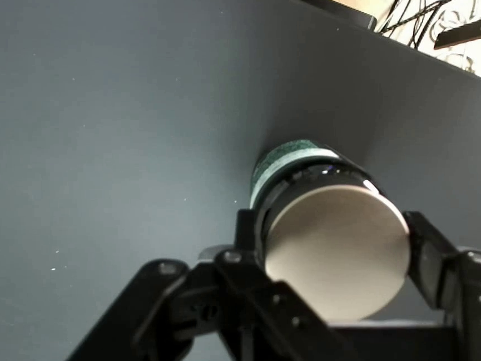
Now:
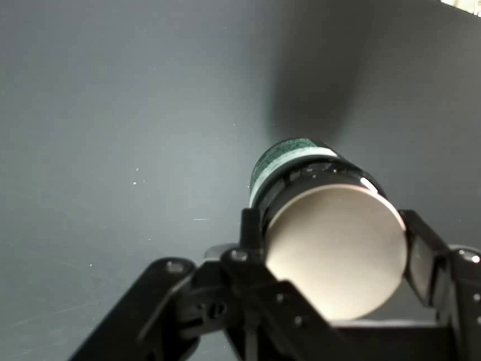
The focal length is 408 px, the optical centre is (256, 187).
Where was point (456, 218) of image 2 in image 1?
hidden
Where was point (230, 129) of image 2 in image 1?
[180, 205]
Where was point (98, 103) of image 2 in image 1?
[10, 166]
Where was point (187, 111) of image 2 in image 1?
[125, 181]
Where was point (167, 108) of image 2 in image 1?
[100, 176]
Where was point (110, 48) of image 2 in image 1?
[29, 99]
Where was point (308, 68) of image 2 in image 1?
[281, 134]
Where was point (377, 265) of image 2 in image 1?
moved
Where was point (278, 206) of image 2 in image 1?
moved
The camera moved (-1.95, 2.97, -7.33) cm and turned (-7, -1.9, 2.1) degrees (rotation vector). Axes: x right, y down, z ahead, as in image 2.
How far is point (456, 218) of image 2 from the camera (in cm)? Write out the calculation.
Match in image 1: hidden, so can't triangulate
Estimated depth ≈ 37.8 cm
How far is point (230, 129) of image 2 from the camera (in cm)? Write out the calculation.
Match in image 1: (180, 205)
Lens distortion: small
With the camera's turn undone = (180, 205) rotated by (7, 1.9, -2.1) degrees = (194, 158)
Shift in x = 194 - 230 = -36 px
Pixels from centre = 194 - 256 = -62 px
Depth = (focal length · move right - pixels from centre · move ahead) / shift = (408 · (-1.95) - (-62) · (-7.33)) / (-36) = (-795.6 - 454.46) / (-36) = -1250.06 / (-36) = 34.7 cm
